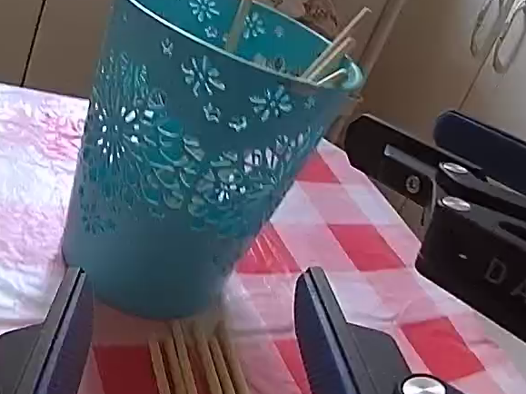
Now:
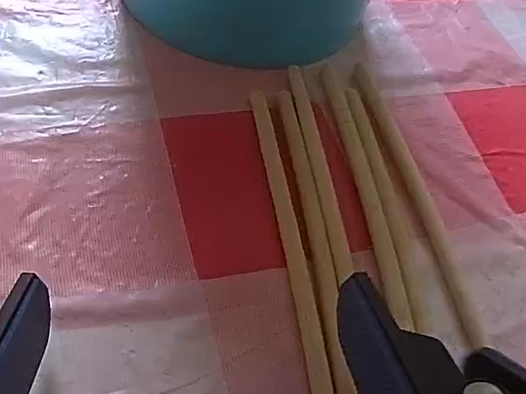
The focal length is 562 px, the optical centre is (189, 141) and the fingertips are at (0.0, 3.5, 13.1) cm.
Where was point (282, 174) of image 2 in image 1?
[167, 385]
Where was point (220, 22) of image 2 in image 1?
[134, 290]
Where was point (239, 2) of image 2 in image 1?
[148, 280]
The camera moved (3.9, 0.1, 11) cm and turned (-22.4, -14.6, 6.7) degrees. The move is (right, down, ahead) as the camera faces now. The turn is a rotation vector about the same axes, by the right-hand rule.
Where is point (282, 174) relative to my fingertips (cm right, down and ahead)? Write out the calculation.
In image 1: (167, 385)
Lens distortion: large, but it has little effect on this depth
Without the rotation = (167, 385) rotated by (22.4, 14.6, -6.7) degrees = (324, 147)
Disparity in x = 324 − 282 = 42 px
Pixels from centre = 324 − 189 = 135 px
Depth = (focal length × move right − pixels from centre × move ahead) / disparity = (562 × 3.9 − 135 × 11) / 42 = (2191.8 − 1485) / 42 = 706.8 / 42 = 16.8 cm
Right of the camera = (x − centre x) × depth / focal length = (282 − 189) × 16.8 / 562 = 2.8 cm
Down from the camera = (y − centre y) × depth / focal length = (174 − 141) × 16.8 / 562 = 1.0 cm
Offset = (right, down, depth) − fingertips = (2.8, 1.0, 16.8) − (0.0, 3.5, 13.1) = (2.8, -2.5, 3.7) cm
Would closing now pinch that exact spot? no
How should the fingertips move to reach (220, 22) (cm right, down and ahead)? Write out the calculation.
In image 1: (134, 290)
Lens distortion: small
Without the rotation = (134, 290) rotated by (22.4, 14.6, -6.7) degrees = (284, 63)
Disparity in x = 284 − 220 = 64 px
Pixels from centre = 284 − 189 = 95 px
Depth = (focal length × move right − pixels from centre × move ahead) / disparity = (562 × 3.9 − 95 × 11) / 64 = (2191.8 − 1045) / 64 = 1146.8 / 64 = 17.9 cm
Right of the camera = (x − centre x) × depth / focal length = (220 − 189) × 17.9 / 562 = 1.0 cm
Down from the camera = (y − centre y) × depth / focal length = (22 − 141) × 17.9 / 562 = -3.8 cm
Offset = (right, down, depth) − fingertips = (1.0, -3.8, 17.9) − (0.0, 3.5, 13.1) = (1.0, -7.3, 4.8) cm
Would closing now pinch that exact spot? no
